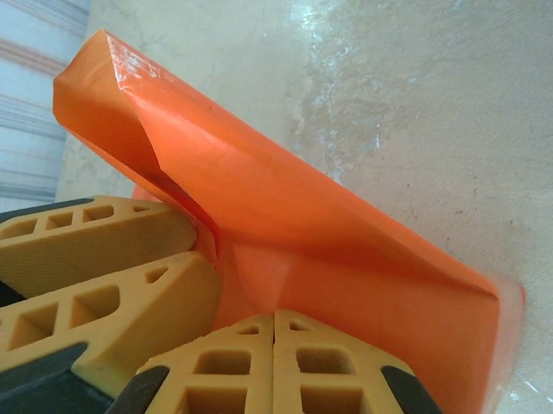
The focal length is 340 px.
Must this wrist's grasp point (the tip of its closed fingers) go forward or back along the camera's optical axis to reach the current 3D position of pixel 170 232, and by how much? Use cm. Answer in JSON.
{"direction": "forward", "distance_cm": 2.6}

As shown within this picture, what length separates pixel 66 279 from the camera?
110 mm

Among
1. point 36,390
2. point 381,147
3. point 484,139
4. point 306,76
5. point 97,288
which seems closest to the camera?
point 36,390

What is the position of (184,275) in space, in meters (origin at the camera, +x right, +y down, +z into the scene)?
(-0.023, 0.018, 0.087)

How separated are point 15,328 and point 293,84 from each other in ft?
0.880

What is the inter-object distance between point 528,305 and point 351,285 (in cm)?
15.8

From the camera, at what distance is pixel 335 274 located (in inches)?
3.30

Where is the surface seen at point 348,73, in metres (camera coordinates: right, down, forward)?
(0.057, -0.101, 0.262)

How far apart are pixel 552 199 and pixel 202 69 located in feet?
1.093

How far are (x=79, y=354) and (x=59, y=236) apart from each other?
5.3 cm

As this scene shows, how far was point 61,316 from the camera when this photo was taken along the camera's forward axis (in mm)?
73

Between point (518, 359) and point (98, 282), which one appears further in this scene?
point (518, 359)

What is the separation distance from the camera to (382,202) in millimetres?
236

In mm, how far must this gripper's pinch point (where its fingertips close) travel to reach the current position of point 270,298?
8

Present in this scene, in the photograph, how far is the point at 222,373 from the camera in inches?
2.91

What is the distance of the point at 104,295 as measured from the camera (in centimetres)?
8.2

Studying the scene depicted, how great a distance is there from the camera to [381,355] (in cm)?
6.8

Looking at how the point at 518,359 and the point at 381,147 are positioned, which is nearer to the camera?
the point at 518,359

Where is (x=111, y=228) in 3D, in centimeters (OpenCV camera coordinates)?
(-5.3, 0.8, 11.0)

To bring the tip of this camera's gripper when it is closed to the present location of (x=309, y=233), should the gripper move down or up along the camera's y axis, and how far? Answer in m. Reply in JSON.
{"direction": "up", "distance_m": 0.027}

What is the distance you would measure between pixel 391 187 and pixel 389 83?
0.247ft

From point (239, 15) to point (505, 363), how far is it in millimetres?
362

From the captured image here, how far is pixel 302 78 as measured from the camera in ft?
0.947

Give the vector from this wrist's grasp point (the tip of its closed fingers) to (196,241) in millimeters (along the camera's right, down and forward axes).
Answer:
(-29, -21, 32)

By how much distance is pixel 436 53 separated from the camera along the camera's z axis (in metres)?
0.223

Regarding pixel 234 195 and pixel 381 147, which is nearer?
pixel 234 195

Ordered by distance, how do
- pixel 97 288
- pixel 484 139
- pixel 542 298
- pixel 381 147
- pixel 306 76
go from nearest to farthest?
pixel 97 288
pixel 542 298
pixel 484 139
pixel 381 147
pixel 306 76
